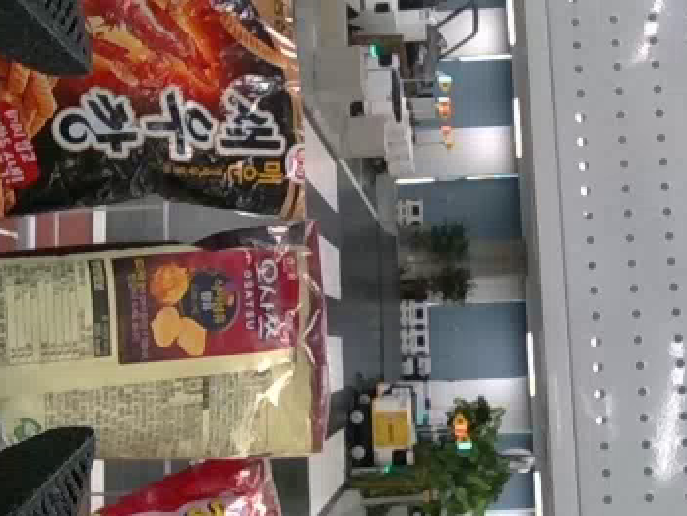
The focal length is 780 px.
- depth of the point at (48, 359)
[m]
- 0.423 metres
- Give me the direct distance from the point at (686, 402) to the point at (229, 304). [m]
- 0.285 metres
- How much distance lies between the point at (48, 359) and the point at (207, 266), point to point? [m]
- 0.101 metres
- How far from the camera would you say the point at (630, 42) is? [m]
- 0.490 metres
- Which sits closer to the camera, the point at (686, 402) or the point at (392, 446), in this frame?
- The point at (686, 402)
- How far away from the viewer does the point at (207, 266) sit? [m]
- 0.468 metres
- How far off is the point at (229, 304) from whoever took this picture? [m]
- 0.472 metres
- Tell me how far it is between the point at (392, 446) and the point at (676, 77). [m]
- 6.920 metres
